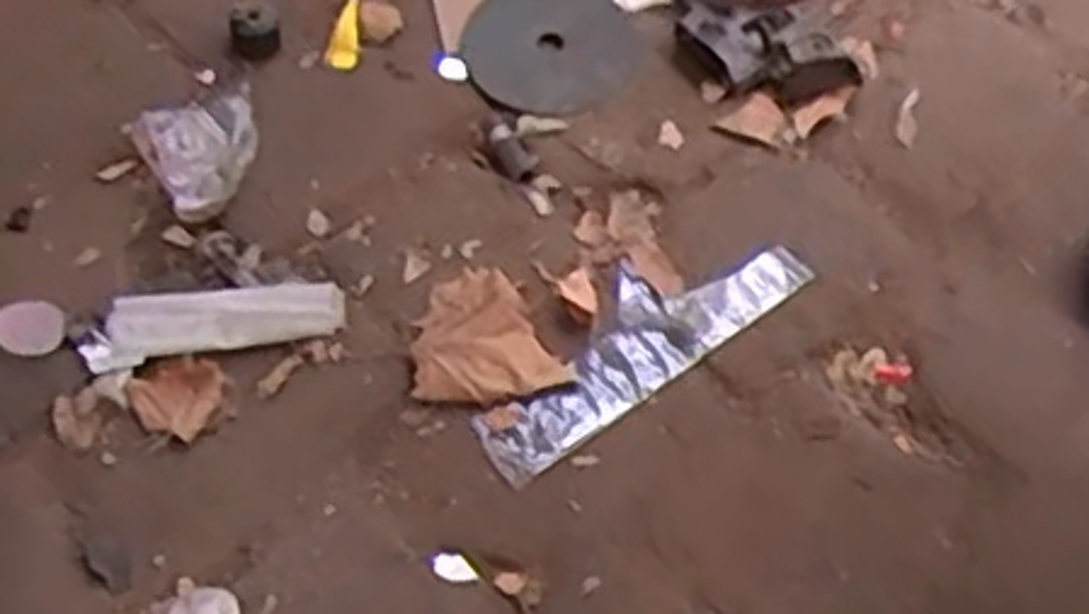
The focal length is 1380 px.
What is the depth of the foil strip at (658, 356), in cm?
70.1
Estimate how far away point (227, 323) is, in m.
0.693
